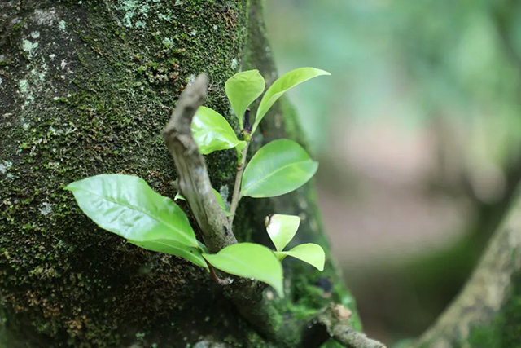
Query: Say the depth of the spot at pixel (62, 299).
Result: Roughly 39.1 centimeters
Query: What's the 3D distance the green leaf near (132, 210) to the twig near (209, 204)?
Result: Roughly 3.9 centimeters
Query: Distance of the twig near (209, 204) from the lens?
Result: Roughly 32.3 centimeters
Query: Please tell me the depth of the green leaf near (132, 210) as seen from the camera.
Result: Roughly 32.0 centimeters
Query: What distance is the plant stem near (238, 182) from the camera at?
Result: Roughly 37.3 centimeters
Query: Tell me how far it is between the plant stem near (238, 182) and the spot at pixel (137, 121).
Result: Roughly 7.0 centimeters
Query: What distance separates the spot at pixel (137, 121) from the camera?
Result: Roughly 37.8 centimeters
